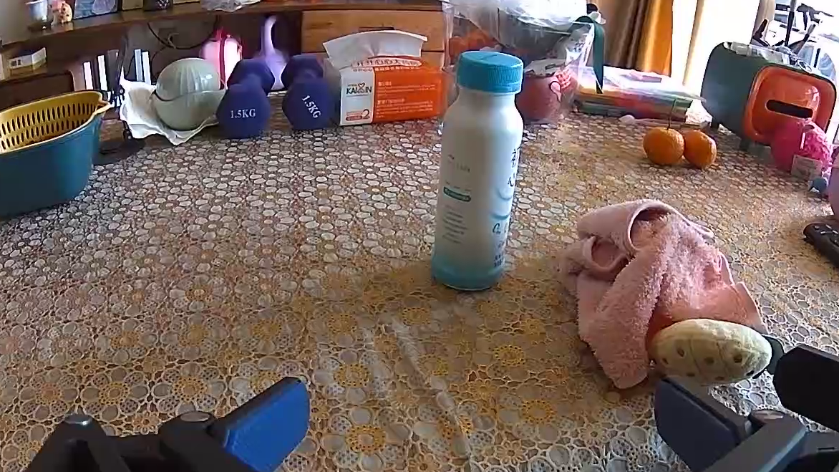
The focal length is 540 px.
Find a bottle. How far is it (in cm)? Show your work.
Location: (479, 171)
Edge pixels: (439, 166), (516, 175)
Size in the image = √((516 − 439)² + (175 − 166)²) = 78 px
Real size ≈ 4.8 cm
Depth = focal length × real size / size in the image = 540 × 4.8 / 78 = 33.2 cm
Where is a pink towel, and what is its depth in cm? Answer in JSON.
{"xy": [647, 271], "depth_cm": 29.8}
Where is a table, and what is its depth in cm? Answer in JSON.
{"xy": [203, 278], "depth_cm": 34.7}
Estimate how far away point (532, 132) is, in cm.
66.8
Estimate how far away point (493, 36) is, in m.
0.661
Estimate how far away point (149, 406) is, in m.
0.248
